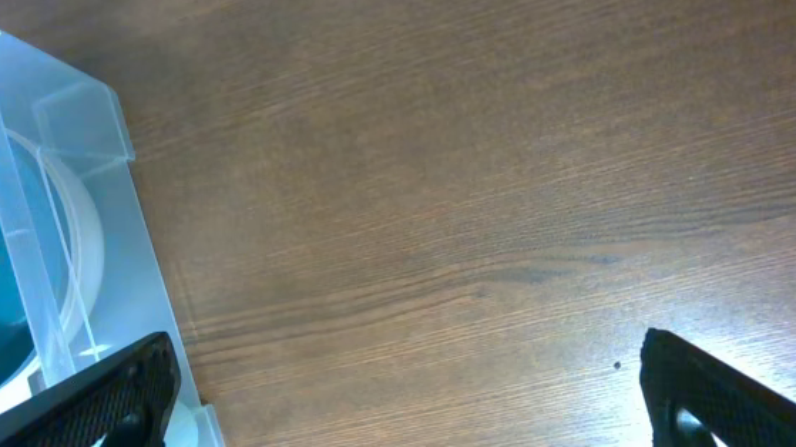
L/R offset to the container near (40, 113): 0.23 metres left
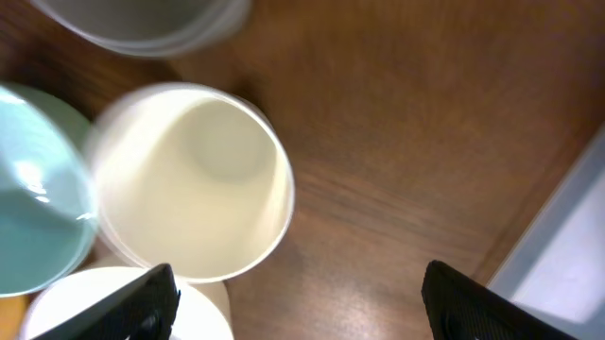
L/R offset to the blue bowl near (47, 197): 0.17 metres left
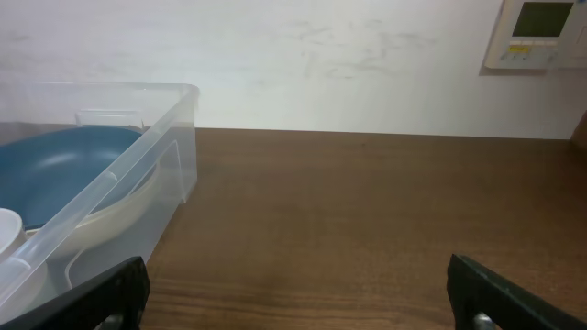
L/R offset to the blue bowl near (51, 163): 0.32 metres left
